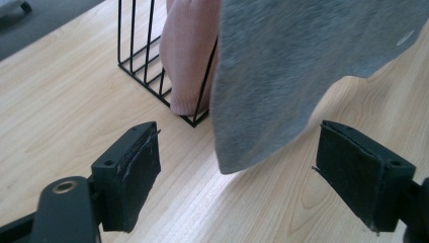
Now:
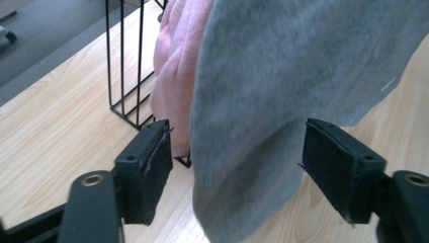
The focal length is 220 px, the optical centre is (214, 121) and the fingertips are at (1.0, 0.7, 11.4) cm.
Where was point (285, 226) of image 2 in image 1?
[292, 190]
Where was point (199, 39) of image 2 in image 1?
out of view
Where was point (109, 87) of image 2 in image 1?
[119, 45]
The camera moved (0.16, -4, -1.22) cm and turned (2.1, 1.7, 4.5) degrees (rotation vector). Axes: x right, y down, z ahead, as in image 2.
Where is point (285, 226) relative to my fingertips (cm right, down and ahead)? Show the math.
In image 1: (292, 190)
Lens distortion: small
With the camera's turn undone = (292, 190) rotated by (-2.1, -1.7, -4.5) degrees = (291, 192)
Disparity in y = 192 - 226 = -34 px
Pixels from centre = 192 - 121 = 71 px
Depth = (focal length * move down - pixels from centre * move ahead) / disparity = (220 * (-4) - 71 * (-1.22)) / (-34) = (-880 - (-86.62)) / (-34) = -793.38 / (-34) = 23.3 cm
Right of the camera = (x - centre x) * depth / focal length = (285 - 214) * 23.3 / 220 = 7.5 cm
Down from the camera = (y - centre y) * depth / focal length = (226 - 121) * 23.3 / 220 = 11.1 cm
Offset = (right, down, depth) - fingertips = (7.5, 11.1, 23.3) - (1.0, 0.7, 11.4) = (6.5, 10.4, 11.9) cm
Would the fingertips close on that exact spot? no
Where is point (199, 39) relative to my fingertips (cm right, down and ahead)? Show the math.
In image 1: out of view, so can't triangulate
Depth by eye ~ 15.5 cm
Right of the camera = (x - centre x) * depth / focal length = (199 - 214) * 15.5 / 220 = -1.1 cm
Down from the camera = (y - centre y) * depth / focal length = (39 - 121) * 15.5 / 220 = -5.8 cm
Offset = (right, down, depth) - fingertips = (-1.1, -5.8, 15.5) - (1.0, 0.7, 11.4) = (-2.1, -6.5, 4.1) cm
Would the fingertips close on that exact spot? no
